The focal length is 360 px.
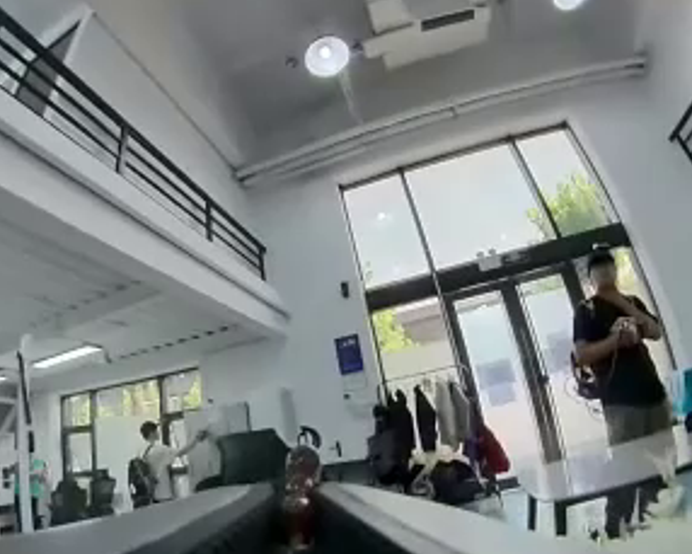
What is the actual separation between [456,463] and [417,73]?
200.46 inches

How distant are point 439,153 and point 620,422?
13.770ft

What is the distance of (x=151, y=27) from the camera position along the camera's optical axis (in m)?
3.353

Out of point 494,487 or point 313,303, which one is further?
point 313,303

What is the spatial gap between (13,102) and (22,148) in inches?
9.73

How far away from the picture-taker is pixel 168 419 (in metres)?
4.549

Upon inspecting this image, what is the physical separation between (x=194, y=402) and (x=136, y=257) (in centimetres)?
313.5

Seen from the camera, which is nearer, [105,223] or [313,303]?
[105,223]

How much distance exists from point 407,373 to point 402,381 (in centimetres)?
10.2

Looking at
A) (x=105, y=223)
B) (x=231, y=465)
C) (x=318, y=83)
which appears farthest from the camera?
(x=318, y=83)

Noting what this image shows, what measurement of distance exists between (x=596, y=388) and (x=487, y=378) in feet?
7.112

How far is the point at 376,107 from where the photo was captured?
502.5cm

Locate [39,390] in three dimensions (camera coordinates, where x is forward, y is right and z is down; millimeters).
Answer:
(5138, -5608, 2030)

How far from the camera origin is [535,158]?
482.3 cm

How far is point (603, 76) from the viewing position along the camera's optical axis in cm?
432.0

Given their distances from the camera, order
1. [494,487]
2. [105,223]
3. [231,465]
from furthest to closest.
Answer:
[494,487], [105,223], [231,465]

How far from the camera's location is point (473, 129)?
15.793 ft

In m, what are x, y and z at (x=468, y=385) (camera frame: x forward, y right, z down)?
(4.013, 1.414, 1.220)

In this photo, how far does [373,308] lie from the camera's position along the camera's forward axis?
14.930ft

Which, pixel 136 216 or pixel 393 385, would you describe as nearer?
pixel 136 216

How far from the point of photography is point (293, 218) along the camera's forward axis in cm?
509.5

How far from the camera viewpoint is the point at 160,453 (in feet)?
11.688

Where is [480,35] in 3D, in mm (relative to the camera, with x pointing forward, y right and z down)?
(4074, 1704, -2984)
